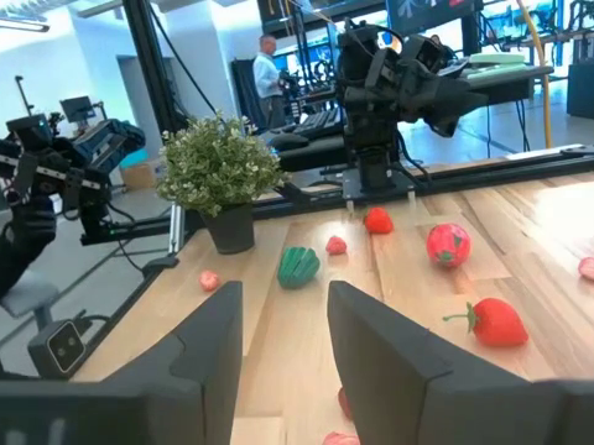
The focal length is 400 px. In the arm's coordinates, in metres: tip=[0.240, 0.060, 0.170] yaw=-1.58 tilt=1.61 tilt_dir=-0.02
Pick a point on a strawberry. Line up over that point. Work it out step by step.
Strawberry: pixel (496, 326)
Going straight down, the gripper lands: below the image
Error right in the image ≈ 0.154 m
Error up in the image ≈ 0.188 m
Image right, in the arm's axes = (cos(yaw), sin(yaw)) = (cos(-1.58), sin(-1.58)) = (-0.009, -1.000)
Image up, in the arm's axes = (-sin(yaw), cos(yaw)) = (1.000, -0.009)
Move = error right * image right + error up * image up = 0.154 * (-0.009, -1.000) + 0.188 * (1.000, -0.009) = (0.187, -0.156) m
New position = tip + move = (0.240, 0.060) + (0.187, -0.156) = (0.427, -0.096) m
Length of the move = sqrt(0.187^2 + (-0.156)^2) = 0.244 m
Lined up to begin with (within 0.02 m)? 0.244 >= 0.02, so no
